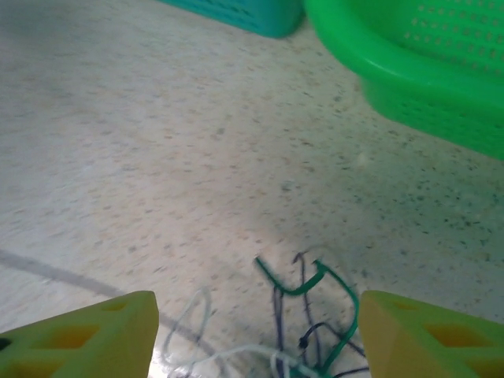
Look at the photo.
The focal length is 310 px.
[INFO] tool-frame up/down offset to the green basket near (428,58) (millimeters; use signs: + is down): -67
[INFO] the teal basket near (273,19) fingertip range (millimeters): 182
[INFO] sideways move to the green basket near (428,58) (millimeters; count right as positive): 60
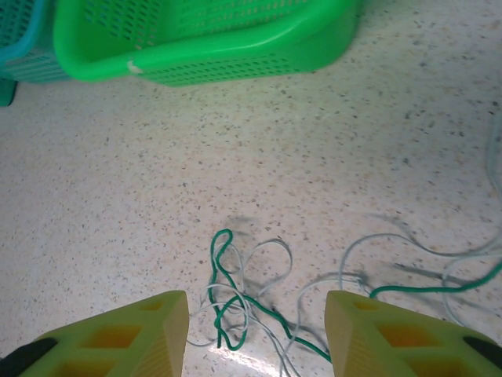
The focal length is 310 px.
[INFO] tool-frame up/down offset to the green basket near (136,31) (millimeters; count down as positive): -81
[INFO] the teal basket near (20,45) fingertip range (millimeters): 302
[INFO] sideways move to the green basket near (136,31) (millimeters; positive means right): -118
